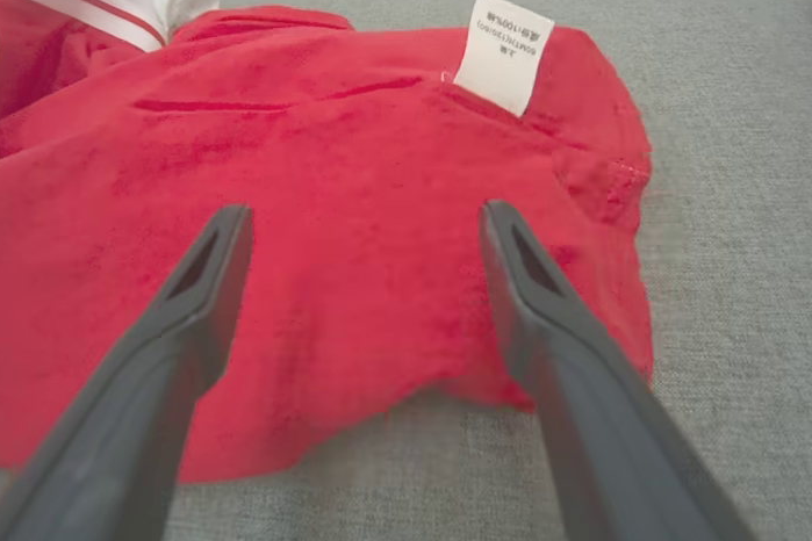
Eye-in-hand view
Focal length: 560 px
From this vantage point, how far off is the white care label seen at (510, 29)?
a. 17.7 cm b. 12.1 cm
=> a.
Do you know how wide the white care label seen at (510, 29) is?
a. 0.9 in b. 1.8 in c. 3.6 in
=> a.
